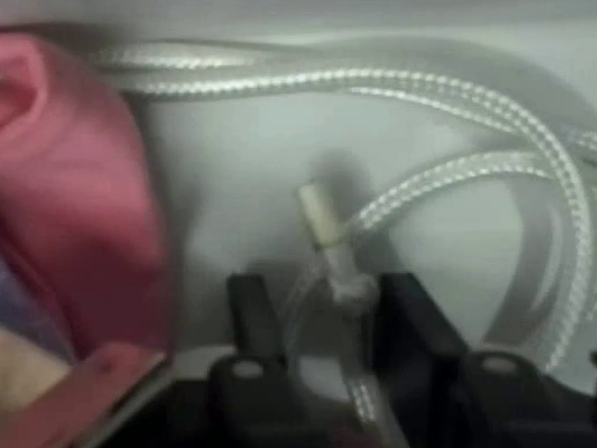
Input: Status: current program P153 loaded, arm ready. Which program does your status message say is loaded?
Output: P153
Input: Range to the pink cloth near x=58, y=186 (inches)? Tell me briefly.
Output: Approximately 6.4 inches.
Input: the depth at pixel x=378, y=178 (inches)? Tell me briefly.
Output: Depth: 7.6 inches.
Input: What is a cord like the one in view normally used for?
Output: Tying or pulling things.
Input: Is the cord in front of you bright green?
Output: No, it's white.
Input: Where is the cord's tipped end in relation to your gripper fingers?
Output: The tipped end of the cord is just beyond the gap between your two black gripper fingers.
